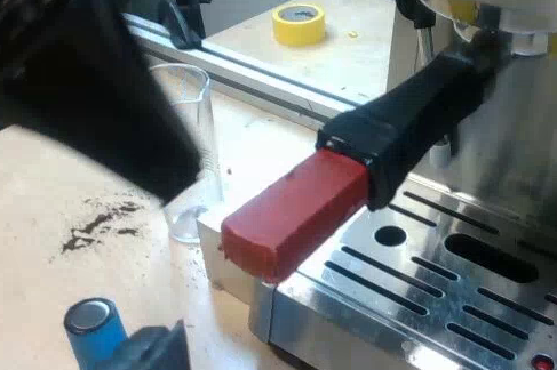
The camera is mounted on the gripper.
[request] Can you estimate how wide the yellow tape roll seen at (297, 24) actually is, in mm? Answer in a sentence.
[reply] To grasp the yellow tape roll seen at (297, 24), the gripper must open about 55 mm.
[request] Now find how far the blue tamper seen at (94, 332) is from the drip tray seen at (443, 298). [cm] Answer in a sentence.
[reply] The actual distance between the drip tray seen at (443, 298) and the blue tamper seen at (94, 332) is close to 17.2 cm.
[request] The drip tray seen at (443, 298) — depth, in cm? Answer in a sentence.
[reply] From the lens, the drip tray seen at (443, 298) is about 36.3 cm away.
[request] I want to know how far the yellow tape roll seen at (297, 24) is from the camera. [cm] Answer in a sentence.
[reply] The depth of the yellow tape roll seen at (297, 24) is 72.1 cm.
